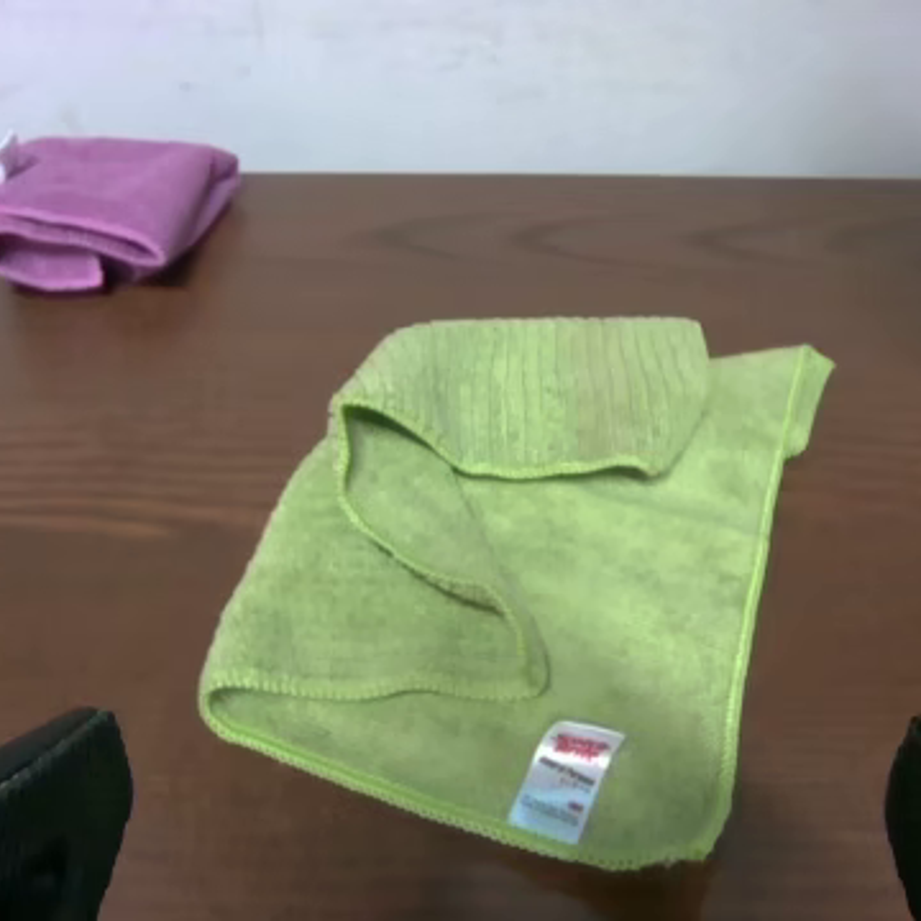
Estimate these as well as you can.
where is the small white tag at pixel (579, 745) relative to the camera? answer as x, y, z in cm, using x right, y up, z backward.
(2.3, -8.7, -25.3)
